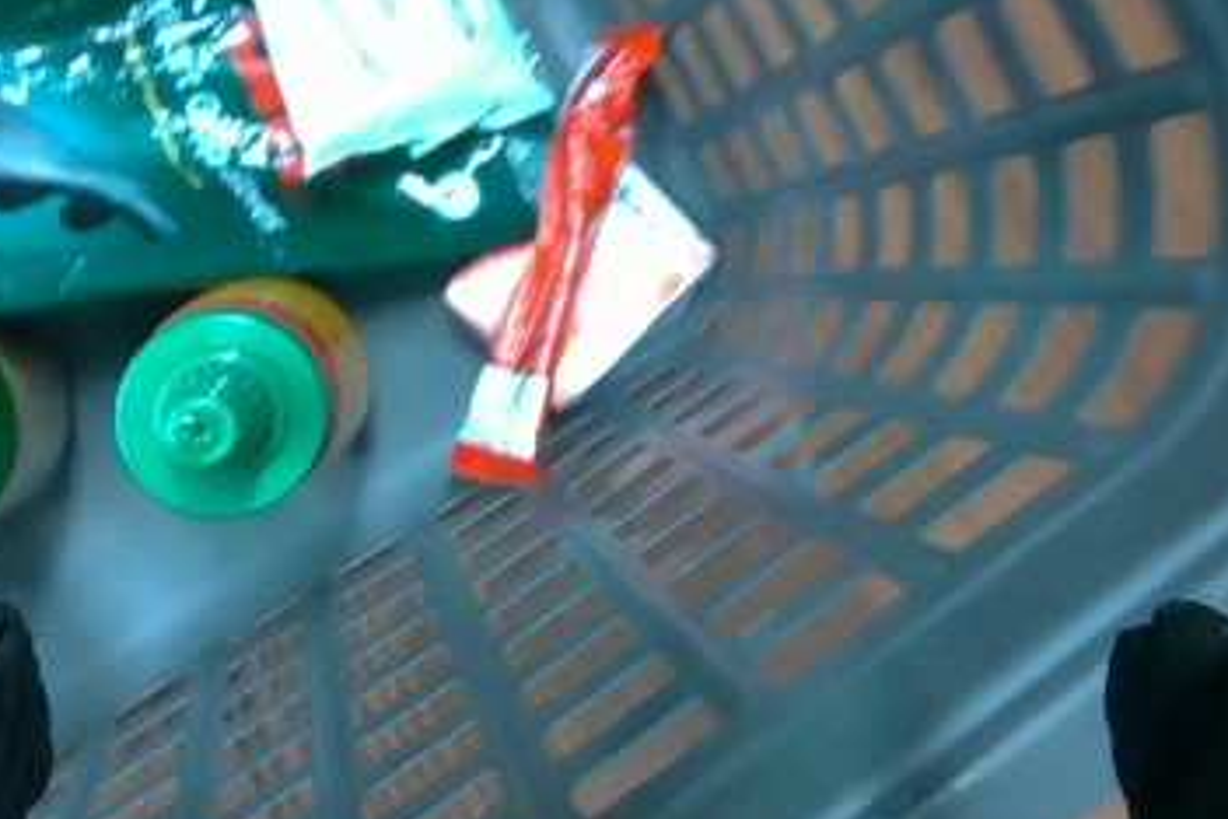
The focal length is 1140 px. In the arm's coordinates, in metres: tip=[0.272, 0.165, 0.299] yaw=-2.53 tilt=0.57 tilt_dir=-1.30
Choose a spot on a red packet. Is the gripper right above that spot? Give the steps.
Red packet: at (495, 456)
Spot straight below the gripper: (414, 428)
Gap right in the picture ~ 0.022 m
Gap up in the picture ~ -0.006 m
Picture right, in the arm's axes = (cos(yaw), sin(yaw)) = (cos(-2.53), sin(-2.53)) = (-0.819, -0.574)
Picture up, in the arm's axes = (-sin(yaw), cos(yaw)) = (0.574, -0.819)
Move = gap right * picture right + gap up * picture up = 0.022 * (-0.819, -0.574) + (-0.006) * (0.574, -0.819) = (-0.021, -0.008) m
New position = tip + move = (0.272, 0.165) + (-0.021, -0.008) = (0.251, 0.157) m
Distance to move = sqrt((-0.021)**2 + (-0.008)**2) = 0.022 m
Lined up (within 0.02 m)? 0.022 >= 0.02, so no
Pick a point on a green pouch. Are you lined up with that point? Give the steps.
Green pouch: at (12, 152)
Spot straight below the gripper: (414, 428)
Gap right in the picture ~ -0.116 m
Gap up in the picture ~ 0.080 m
Picture right, in the arm's axes = (cos(yaw), sin(yaw)) = (cos(-2.53), sin(-2.53)) = (-0.819, -0.574)
Picture up, in the arm's axes = (-sin(yaw), cos(yaw)) = (0.574, -0.819)
Move = gap right * picture right + gap up * picture up = -0.116 * (-0.819, -0.574) + 0.080 * (0.574, -0.819) = (0.141, 0.001) m
New position = tip + move = (0.272, 0.165) + (0.141, 0.001) = (0.413, 0.166) m
Distance to move = sqrt(0.141**2 + 0.001**2) = 0.141 m
Lined up (within 0.02 m)? 0.141 >= 0.02, so no
